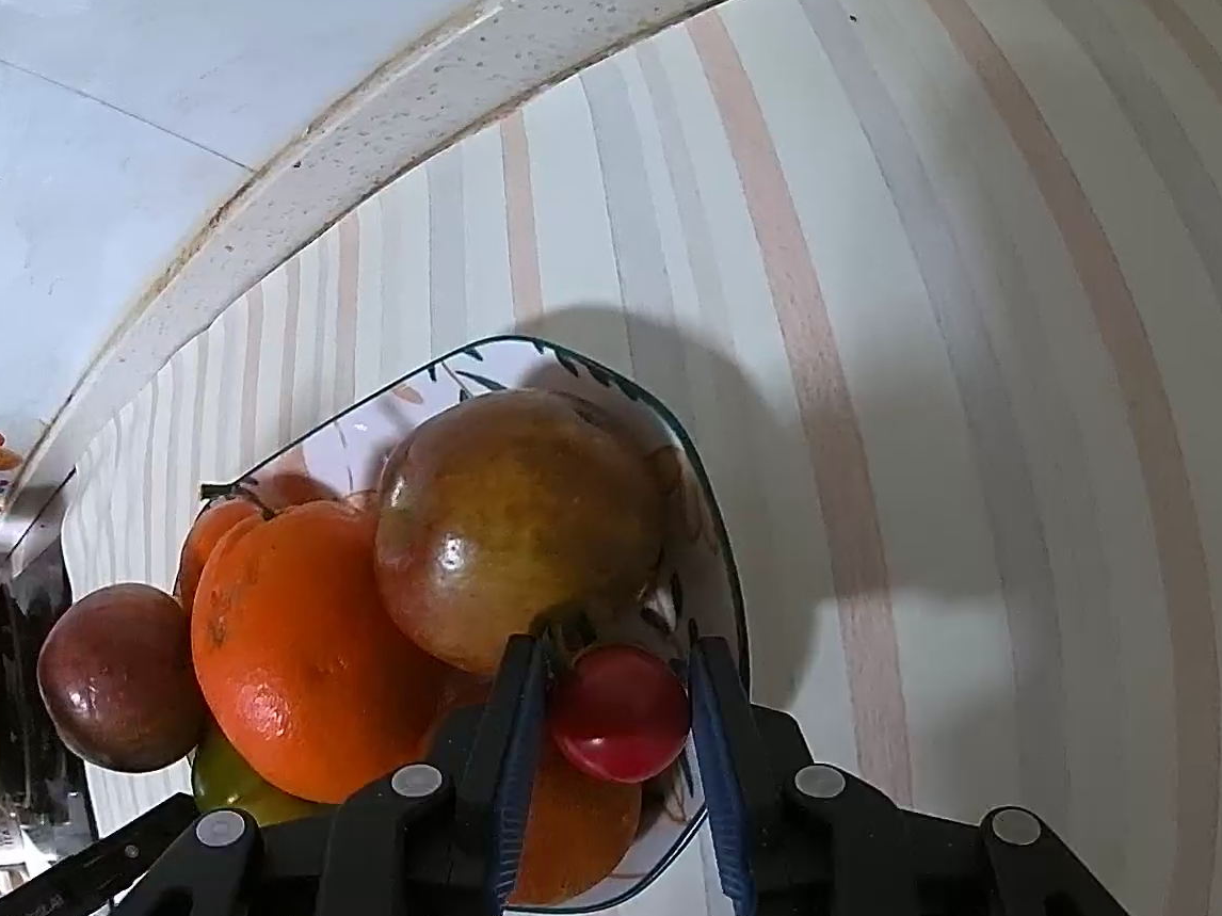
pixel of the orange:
301,649
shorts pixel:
not in the image
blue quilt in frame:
no
